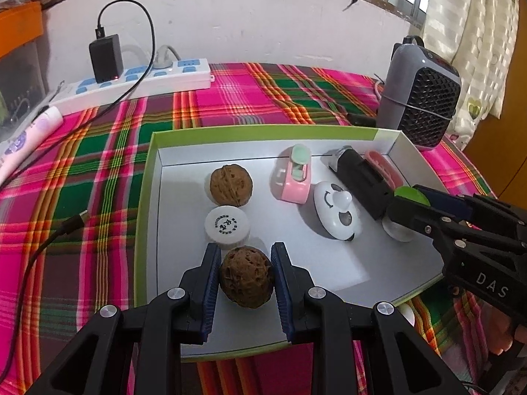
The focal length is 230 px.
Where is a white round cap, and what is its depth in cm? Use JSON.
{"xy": [225, 223], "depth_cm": 12.9}
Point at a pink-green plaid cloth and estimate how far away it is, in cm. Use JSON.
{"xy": [94, 171], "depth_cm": 17.4}
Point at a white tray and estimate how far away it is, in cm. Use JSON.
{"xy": [369, 269], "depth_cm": 13.4}
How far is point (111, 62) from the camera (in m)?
0.237
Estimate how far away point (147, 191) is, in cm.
12.9
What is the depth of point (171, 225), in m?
0.145
